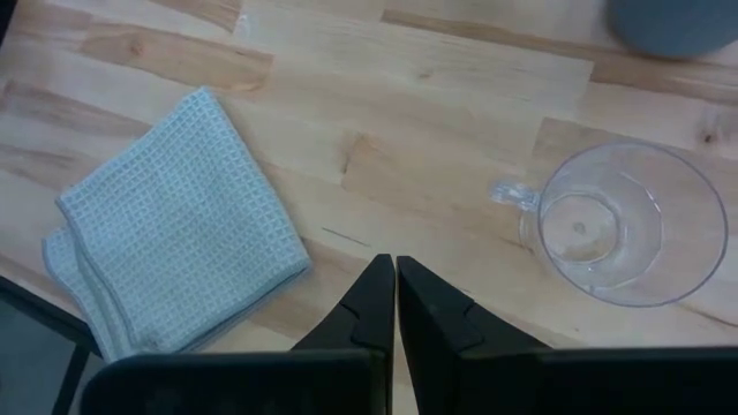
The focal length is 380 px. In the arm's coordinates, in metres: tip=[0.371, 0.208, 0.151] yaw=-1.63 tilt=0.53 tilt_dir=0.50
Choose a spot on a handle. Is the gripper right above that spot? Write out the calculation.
Handle: at (511, 191)
Going straight down, the gripper lands at: (449, 250)
Offset right in the image ≈ 0.041 m
Offset up in the image ≈ 0.039 m
Image right, in the arm's axes = (cos(yaw), sin(yaw)) = (cos(-1.63), sin(-1.63)) = (-0.059, -0.998)
Image up, in the arm's axes = (-sin(yaw), cos(yaw)) = (0.998, -0.059)
Move = offset right × image right + offset up × image up = 0.041 × (-0.059, -0.998) + 0.039 × (0.998, -0.059) = (0.037, -0.043) m
New position = tip + move = (0.371, 0.208) + (0.037, -0.043) = (0.408, 0.165) m
Distance to move = √(0.037² + (-0.043)²) = 0.057 m
Lined up (within 0.02 m)? 0.057 ≥ 0.02, so no
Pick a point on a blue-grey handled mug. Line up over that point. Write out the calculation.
Blue-grey handled mug: at (677, 29)
Going straight down, the gripper lands at: (449, 250)
Offset right in the image ≈ 0.143 m
Offset up in the image ≈ 0.141 m
Image right, in the arm's axes = (cos(yaw), sin(yaw)) = (cos(-1.63), sin(-1.63)) = (-0.059, -0.998)
Image up, in the arm's axes = (-sin(yaw), cos(yaw)) = (0.998, -0.059)
Move = offset right × image right + offset up × image up = 0.143 × (-0.059, -0.998) + 0.141 × (0.998, -0.059) = (0.132, -0.151) m
New position = tip + move = (0.371, 0.208) + (0.132, -0.151) = (0.503, 0.057) m
Distance to move = √(0.132² + (-0.151)²) = 0.201 m
Lined up already (within 0.02 m)? 0.201 ≥ 0.02, so no
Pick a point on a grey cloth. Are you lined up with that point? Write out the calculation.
Grey cloth: at (175, 247)
Going straight down, the gripper lands at: (449, 250)
Offset right in the image ≈ -0.213 m
Offset up in the image ≈ -0.001 m
Image right, in the arm's axes = (cos(yaw), sin(yaw)) = (cos(-1.63), sin(-1.63)) = (-0.059, -0.998)
Image up, in the arm's axes = (-sin(yaw), cos(yaw)) = (0.998, -0.059)
Move = offset right × image right + offset up × image up = -0.213 × (-0.059, -0.998) + (-0.001) × (0.998, -0.059) = (0.012, 0.213) m
New position = tip + move = (0.371, 0.208) + (0.012, 0.213) = (0.383, 0.421) m
Distance to move = √(0.012² + 0.213²) = 0.213 m
Lined up (within 0.02 m)? 0.213 ≥ 0.02, so no
